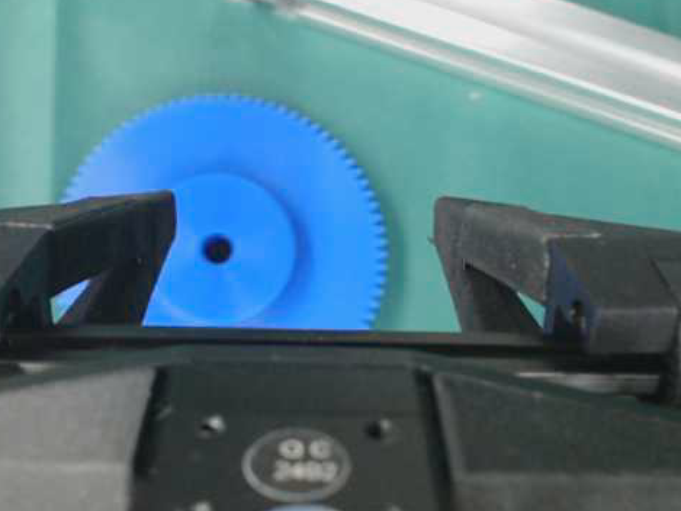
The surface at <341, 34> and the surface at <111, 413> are 288 millimetres apart.
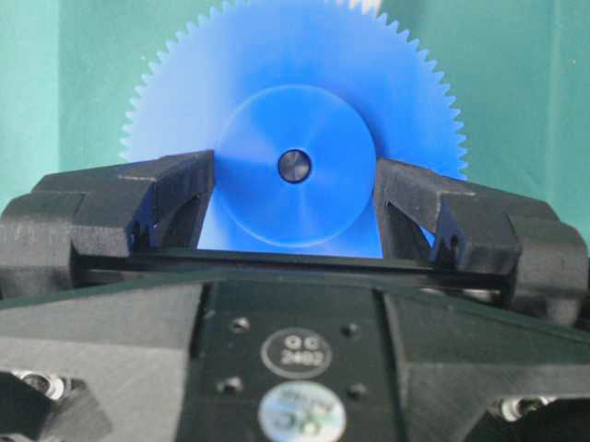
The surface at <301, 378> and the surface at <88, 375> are 31 millimetres apart.
